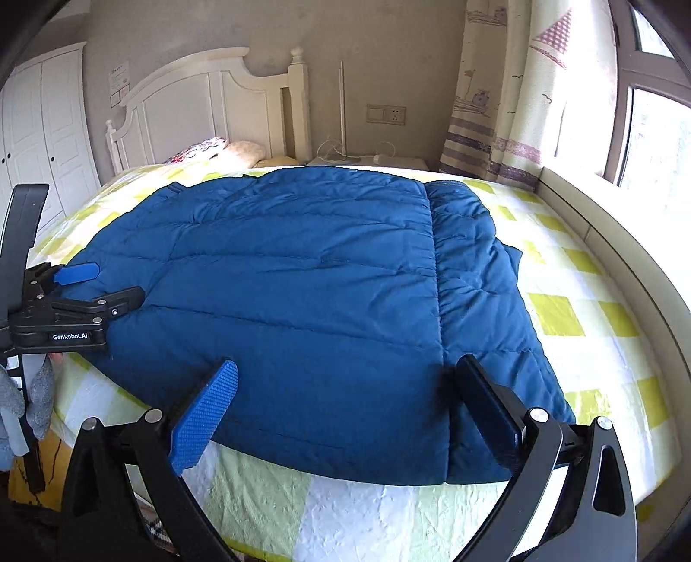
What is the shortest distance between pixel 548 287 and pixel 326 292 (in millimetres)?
242

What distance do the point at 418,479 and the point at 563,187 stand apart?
53.9 centimetres

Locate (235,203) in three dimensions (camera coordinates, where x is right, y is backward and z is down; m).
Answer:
(-0.105, -0.225, -0.077)

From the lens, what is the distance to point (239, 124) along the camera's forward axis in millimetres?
1064

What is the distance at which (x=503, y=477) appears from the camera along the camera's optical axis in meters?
0.083

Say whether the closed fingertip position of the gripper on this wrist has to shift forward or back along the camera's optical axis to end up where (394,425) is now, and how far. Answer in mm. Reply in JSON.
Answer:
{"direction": "back", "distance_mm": 32}

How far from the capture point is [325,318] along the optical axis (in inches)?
5.05

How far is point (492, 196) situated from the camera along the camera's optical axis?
41.2 cm

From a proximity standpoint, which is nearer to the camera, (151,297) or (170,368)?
(170,368)

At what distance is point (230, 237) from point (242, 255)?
28mm

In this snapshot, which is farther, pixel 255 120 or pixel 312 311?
pixel 255 120

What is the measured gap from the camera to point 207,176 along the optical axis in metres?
0.525

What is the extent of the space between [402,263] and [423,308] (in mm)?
35

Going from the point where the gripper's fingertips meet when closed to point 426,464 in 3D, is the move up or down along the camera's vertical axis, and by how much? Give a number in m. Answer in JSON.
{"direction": "down", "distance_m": 0.037}

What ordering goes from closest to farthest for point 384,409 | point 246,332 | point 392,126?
point 384,409 → point 246,332 → point 392,126

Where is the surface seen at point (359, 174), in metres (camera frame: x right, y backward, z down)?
(0.013, -0.285, -0.128)

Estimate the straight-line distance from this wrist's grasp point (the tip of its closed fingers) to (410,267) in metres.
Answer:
0.065

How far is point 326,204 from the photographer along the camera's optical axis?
21.0cm

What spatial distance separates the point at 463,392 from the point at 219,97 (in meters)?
1.479

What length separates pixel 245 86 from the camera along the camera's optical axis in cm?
92.6

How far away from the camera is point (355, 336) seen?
12.2cm

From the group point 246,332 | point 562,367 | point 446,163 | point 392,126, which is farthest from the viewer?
point 392,126

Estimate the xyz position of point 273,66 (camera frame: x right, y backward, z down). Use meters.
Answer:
(-0.343, -0.880, -1.012)

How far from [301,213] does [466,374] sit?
162 mm

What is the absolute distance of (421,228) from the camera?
0.636 feet

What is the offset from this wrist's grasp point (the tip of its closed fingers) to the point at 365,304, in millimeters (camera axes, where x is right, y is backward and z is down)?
(8, -5, -27)

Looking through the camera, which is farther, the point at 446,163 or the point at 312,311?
the point at 446,163
